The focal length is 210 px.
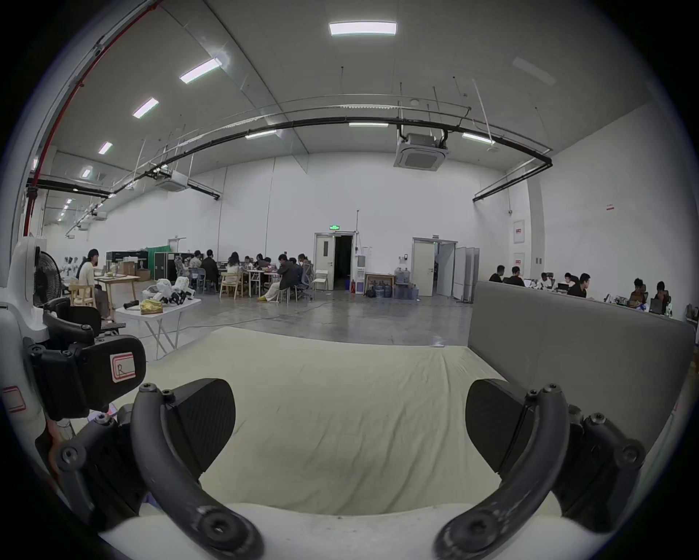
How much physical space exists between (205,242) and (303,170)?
5233 mm

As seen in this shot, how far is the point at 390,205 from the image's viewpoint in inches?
269.31

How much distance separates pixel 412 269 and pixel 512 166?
5884 mm

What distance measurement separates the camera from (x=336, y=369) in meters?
1.056

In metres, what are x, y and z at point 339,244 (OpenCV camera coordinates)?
(-0.355, -1.281, 7.465)

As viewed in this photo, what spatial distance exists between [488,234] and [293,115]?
7.605 metres

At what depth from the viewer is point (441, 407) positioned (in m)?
0.700

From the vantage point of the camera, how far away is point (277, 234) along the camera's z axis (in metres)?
7.239

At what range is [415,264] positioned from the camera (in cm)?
701.1

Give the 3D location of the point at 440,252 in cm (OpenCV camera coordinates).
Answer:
(339.5, -101.4, 723.2)

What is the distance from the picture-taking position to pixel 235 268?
4834 millimetres

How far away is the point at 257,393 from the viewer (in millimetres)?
754

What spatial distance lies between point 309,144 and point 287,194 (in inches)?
80.42

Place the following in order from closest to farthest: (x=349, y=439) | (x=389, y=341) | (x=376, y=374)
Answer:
(x=349, y=439), (x=376, y=374), (x=389, y=341)

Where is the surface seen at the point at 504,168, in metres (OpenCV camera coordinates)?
(6.148, -4.391, 5.896)

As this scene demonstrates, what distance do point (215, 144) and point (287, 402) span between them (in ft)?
16.431

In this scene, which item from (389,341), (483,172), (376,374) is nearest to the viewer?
(376,374)

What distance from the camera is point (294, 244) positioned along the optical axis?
722.2 cm

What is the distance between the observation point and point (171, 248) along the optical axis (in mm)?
7838

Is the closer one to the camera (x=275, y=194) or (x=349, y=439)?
(x=349, y=439)

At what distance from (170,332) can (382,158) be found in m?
7.847

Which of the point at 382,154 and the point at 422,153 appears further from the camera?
the point at 382,154

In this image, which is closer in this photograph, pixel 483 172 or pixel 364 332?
pixel 364 332
